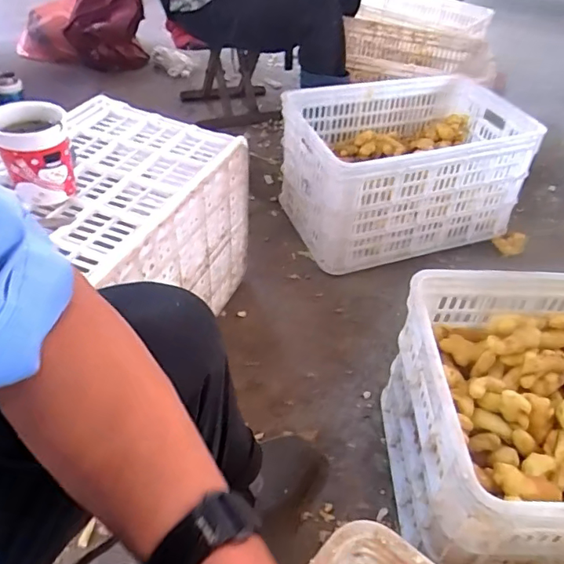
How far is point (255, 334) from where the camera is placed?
1009mm

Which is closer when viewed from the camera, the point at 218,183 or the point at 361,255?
the point at 218,183

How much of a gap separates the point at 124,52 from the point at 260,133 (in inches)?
24.93

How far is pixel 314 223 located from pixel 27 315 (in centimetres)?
92.1

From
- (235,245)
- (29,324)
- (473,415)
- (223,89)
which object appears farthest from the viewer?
(223,89)

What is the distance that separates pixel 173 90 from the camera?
186.7 centimetres

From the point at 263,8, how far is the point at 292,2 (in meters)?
0.078

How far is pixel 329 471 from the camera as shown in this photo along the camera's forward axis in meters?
0.813

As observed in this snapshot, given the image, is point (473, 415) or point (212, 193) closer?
point (473, 415)

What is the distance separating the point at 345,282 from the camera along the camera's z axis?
113.6 centimetres

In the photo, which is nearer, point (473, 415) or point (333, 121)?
point (473, 415)

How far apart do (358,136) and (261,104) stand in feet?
1.835

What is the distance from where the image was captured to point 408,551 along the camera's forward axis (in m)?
0.440

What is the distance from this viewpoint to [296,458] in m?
0.835

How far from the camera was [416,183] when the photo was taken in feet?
3.373

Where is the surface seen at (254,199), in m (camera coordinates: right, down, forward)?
(-0.071, -0.221, 1.347)

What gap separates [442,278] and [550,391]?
0.223 m

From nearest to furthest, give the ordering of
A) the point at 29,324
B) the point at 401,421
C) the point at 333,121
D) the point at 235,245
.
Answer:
1. the point at 29,324
2. the point at 401,421
3. the point at 235,245
4. the point at 333,121

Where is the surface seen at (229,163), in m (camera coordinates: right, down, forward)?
(-0.088, -0.203, 0.861)

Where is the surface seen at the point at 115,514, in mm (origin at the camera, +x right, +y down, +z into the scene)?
(-82, 115, 257)

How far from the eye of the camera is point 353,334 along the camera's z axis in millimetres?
1010

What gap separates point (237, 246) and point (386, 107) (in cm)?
59.4

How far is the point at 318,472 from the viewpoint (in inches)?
32.15
